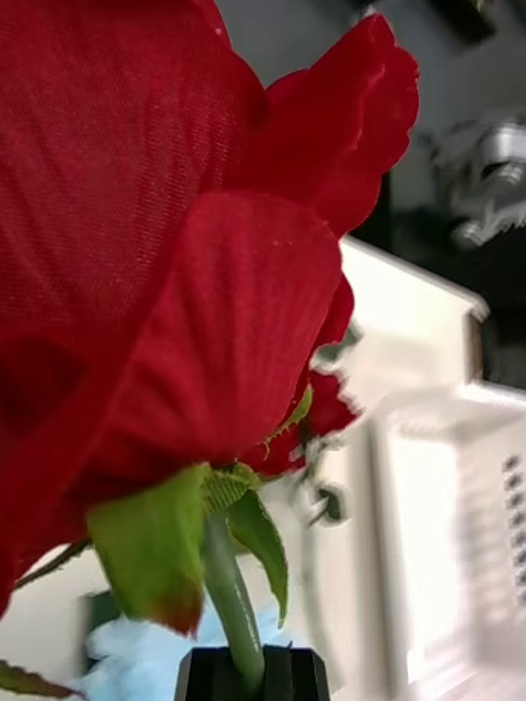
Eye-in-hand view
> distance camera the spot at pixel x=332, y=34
2.435m
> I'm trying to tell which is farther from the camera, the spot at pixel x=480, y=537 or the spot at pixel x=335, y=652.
The spot at pixel x=480, y=537
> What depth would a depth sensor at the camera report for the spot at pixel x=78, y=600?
0.399m
